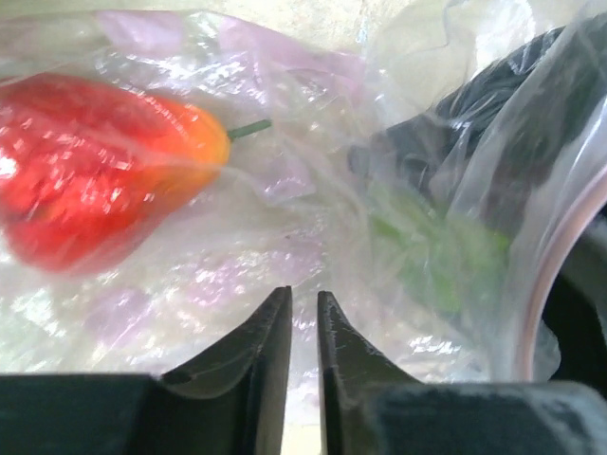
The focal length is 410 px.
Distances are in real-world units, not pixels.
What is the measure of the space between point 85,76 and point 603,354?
0.235 metres

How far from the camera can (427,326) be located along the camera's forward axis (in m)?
0.241

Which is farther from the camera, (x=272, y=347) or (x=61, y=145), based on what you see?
(x=61, y=145)

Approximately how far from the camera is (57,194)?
16.9 centimetres

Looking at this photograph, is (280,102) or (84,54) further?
(280,102)

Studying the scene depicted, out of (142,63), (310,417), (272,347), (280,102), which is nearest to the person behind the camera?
(272,347)

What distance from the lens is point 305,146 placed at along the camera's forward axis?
0.218m

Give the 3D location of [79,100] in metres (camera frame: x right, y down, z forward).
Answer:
(-0.092, -0.053, 0.172)

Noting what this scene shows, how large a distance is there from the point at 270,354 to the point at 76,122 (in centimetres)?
13.7

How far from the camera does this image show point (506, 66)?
125 millimetres

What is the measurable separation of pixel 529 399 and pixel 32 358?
213 mm

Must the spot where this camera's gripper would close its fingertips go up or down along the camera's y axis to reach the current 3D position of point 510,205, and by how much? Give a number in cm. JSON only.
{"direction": "up", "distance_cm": 3.1}

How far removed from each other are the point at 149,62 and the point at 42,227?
0.281ft

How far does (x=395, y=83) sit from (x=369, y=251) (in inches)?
3.76

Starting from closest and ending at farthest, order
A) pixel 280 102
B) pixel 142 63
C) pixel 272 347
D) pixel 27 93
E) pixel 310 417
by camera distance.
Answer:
pixel 272 347
pixel 27 93
pixel 142 63
pixel 280 102
pixel 310 417

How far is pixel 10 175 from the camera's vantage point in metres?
0.168

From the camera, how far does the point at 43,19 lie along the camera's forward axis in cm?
17.4

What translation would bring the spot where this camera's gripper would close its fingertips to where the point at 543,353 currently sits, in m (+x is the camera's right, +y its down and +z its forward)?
(0.091, 0.023, 0.001)

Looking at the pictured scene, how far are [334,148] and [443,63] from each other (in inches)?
3.26

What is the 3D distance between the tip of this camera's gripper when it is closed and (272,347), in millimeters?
54

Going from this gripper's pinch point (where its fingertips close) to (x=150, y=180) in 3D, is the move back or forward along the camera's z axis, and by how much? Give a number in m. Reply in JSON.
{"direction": "forward", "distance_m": 0.029}

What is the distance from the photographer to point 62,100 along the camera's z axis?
171mm

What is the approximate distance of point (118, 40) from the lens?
0.184 m

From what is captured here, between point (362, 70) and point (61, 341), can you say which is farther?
point (362, 70)

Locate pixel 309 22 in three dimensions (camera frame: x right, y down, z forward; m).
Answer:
(0.003, -0.103, 0.205)

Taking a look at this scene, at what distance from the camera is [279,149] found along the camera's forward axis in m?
0.216

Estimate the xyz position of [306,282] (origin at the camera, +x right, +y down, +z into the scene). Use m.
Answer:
(0.002, 0.030, 0.224)
